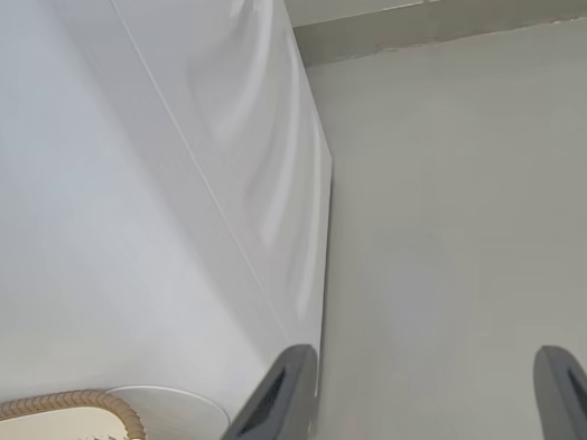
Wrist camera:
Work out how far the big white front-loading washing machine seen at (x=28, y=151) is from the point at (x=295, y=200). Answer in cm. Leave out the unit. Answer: 28.8
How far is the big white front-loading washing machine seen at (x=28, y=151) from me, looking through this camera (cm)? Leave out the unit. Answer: 29.3
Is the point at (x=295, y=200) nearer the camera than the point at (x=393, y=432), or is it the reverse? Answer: point at (x=393, y=432)
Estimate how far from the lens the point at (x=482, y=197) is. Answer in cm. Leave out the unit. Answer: 66.2
